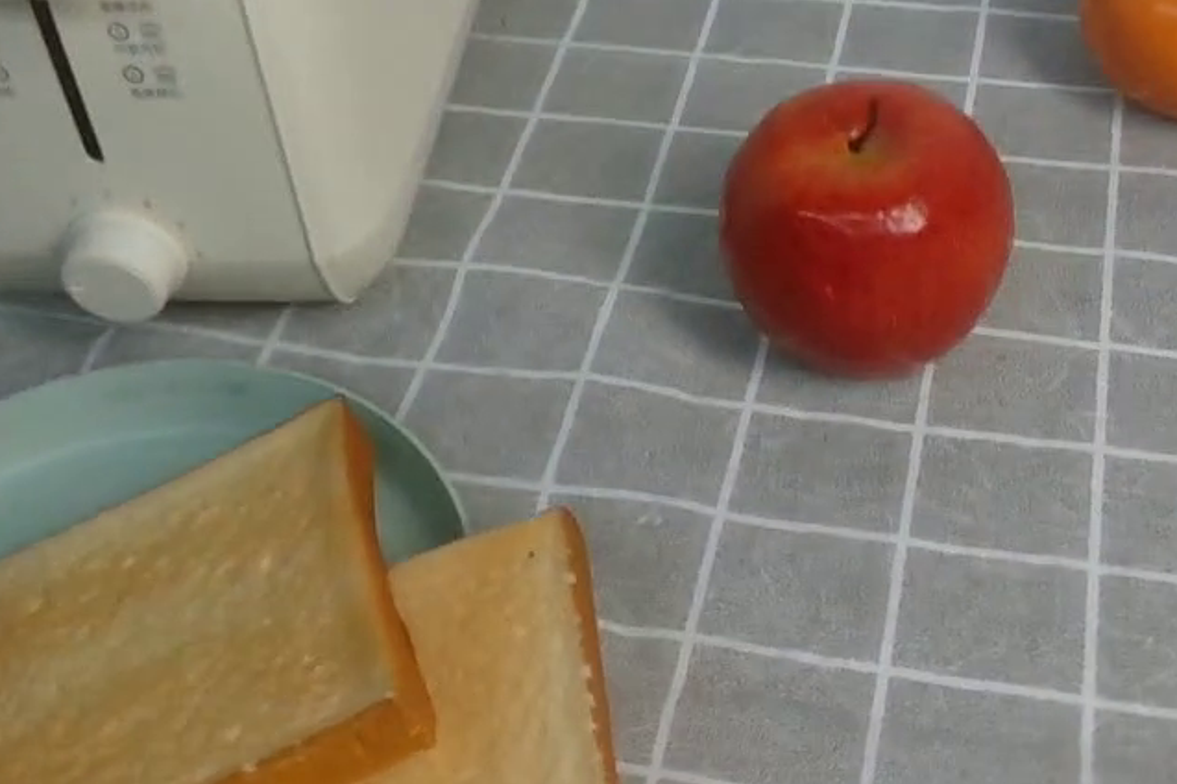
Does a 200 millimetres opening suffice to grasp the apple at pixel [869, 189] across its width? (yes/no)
yes
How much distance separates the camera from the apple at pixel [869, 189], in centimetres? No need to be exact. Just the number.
43
